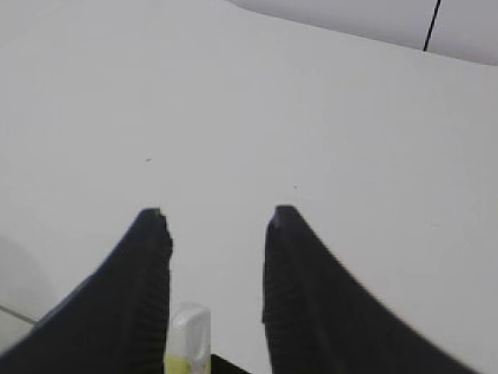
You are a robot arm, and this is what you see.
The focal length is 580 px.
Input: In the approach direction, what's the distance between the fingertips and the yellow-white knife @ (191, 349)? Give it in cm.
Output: 3
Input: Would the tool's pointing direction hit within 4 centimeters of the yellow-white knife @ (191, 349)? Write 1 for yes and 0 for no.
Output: 0
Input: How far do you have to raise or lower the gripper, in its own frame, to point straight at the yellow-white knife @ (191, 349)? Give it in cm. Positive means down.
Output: 6
